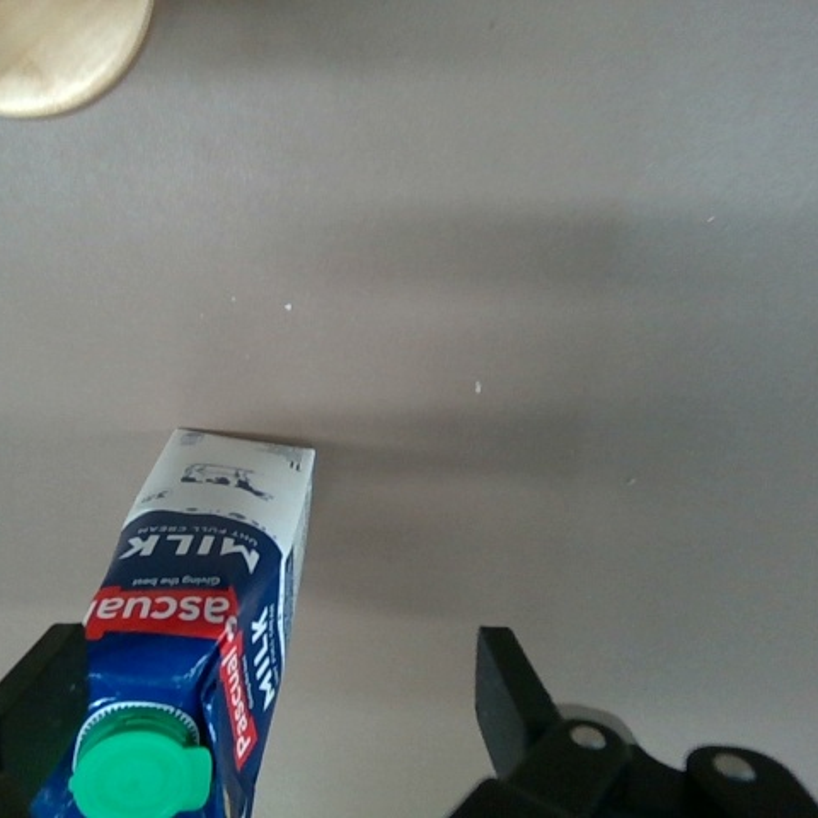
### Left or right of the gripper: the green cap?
Pretty sure it's left.

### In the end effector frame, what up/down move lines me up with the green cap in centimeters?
Just 3 cm down.

